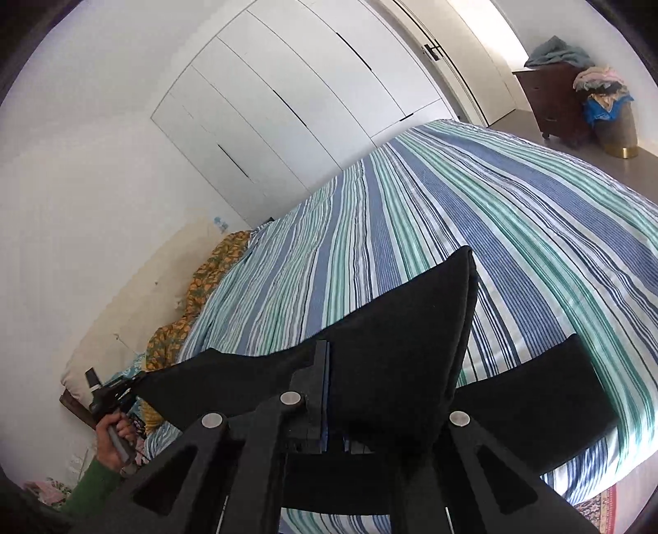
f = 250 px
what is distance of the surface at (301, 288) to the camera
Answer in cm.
The camera is 74.1 centimetres from the surface at (301, 288).
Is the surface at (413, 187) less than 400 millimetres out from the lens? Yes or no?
No.
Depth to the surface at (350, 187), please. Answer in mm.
1182 millimetres, roughly.
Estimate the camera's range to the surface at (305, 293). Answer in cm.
Roughly 69.9 centimetres.
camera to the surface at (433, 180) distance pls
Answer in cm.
66.9 centimetres, roughly.
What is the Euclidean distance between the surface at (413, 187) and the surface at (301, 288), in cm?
Estimated: 47.6 centimetres.
